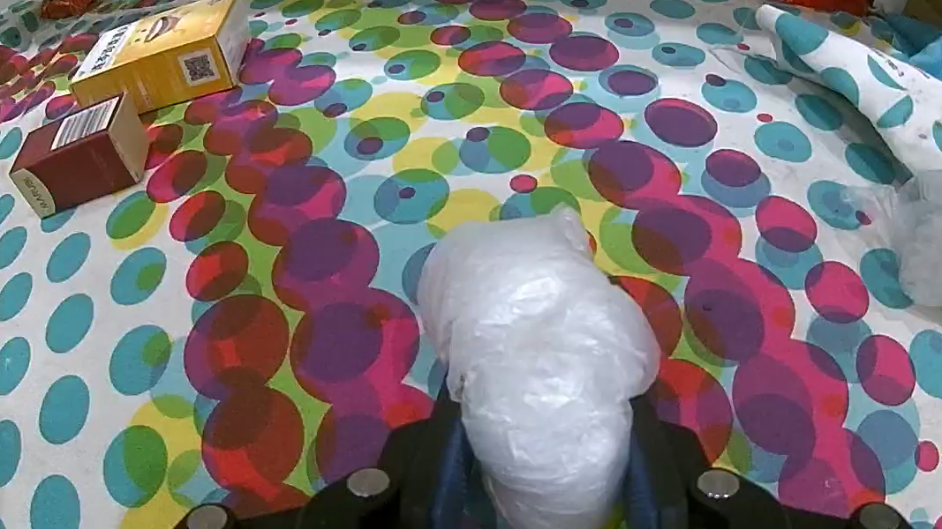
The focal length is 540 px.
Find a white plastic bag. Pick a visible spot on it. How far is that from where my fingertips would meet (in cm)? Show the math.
Where the fingertips would meet: at (544, 384), depth ≈ 12.9 cm
White plastic bag: at (547, 353), depth ≈ 9.5 cm
Forward = object depth − fingertip depth = 9.5 − 12.9 = -3.4 cm
Right of the fingertips ≈ 0.0 cm
Down from the fingertips ≈ -1.6 cm
Distance = √(forward² + right² + down²) = √((-3.4)² + 0.0² + (-1.6)²) = 3.8 cm
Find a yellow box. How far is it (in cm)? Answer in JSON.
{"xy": [175, 55], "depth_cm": 19.1}
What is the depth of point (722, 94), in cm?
21.3
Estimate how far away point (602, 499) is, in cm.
9.0
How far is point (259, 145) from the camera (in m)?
0.19
